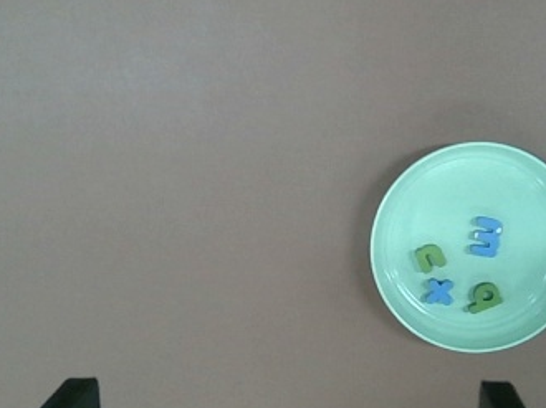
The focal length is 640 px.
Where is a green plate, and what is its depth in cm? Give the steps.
Location: (483, 291)
Opposite edges: (478, 142), (478, 351)
Size in the image = 351 - 142 = 209 px
Real size ≈ 19.9 cm
Depth = focal length * real size / size in the image = 640 * 19.9 / 209 = 60.9 cm
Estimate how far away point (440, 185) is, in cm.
61.3
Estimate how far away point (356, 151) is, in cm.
61.6
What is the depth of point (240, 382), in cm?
63.9
